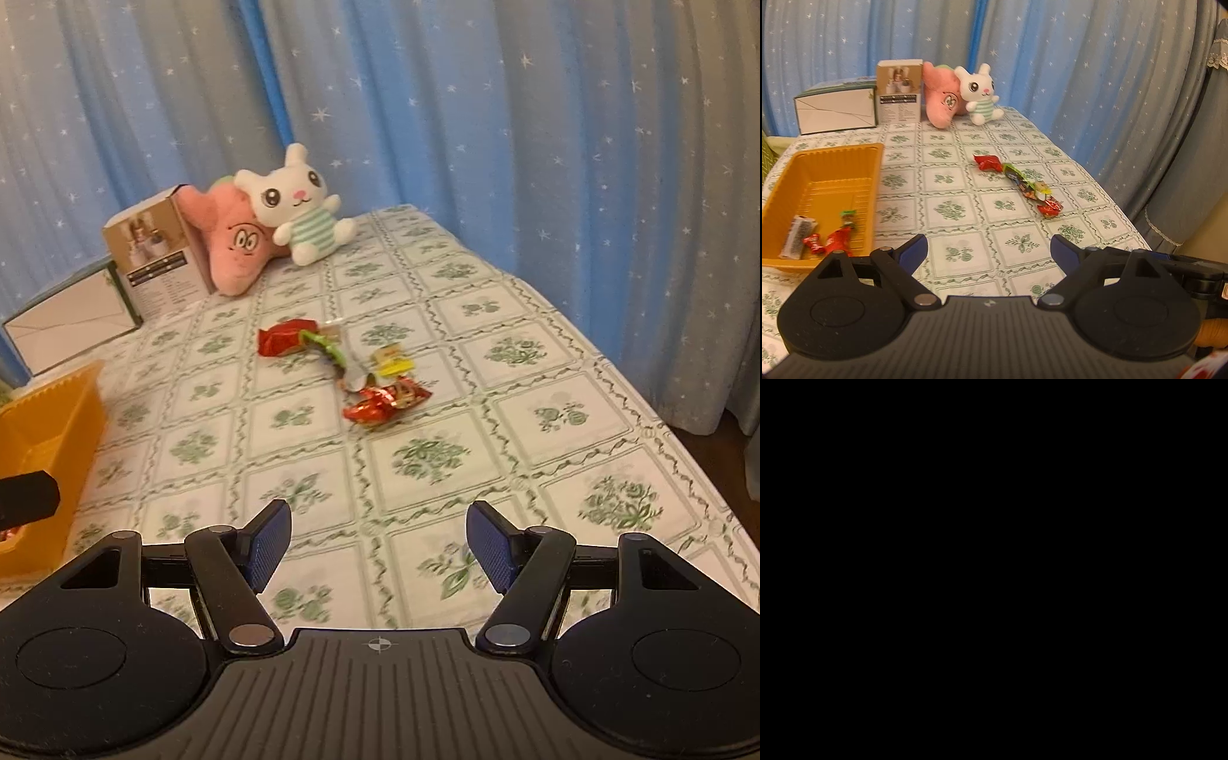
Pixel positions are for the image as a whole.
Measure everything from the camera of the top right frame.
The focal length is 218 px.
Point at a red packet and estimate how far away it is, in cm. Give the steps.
Position in the image: (987, 162)
Opposite edges: (975, 162), (1002, 164)
Size in the image = √((1002 − 975)² + (164 − 162)²) = 27 px
Physical size ≈ 5.7 cm
Distance from the camera = focal length × physical size / size in the image = 218 × 5.7 / 27 = 46.0 cm
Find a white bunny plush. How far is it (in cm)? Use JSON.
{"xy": [980, 93], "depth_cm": 59.6}
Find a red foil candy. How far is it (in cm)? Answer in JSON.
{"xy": [1049, 210], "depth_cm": 37.1}
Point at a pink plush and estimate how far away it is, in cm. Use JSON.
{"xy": [941, 97], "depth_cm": 59.4}
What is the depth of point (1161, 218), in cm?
94.7
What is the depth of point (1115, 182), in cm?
113.8
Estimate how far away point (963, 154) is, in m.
0.501
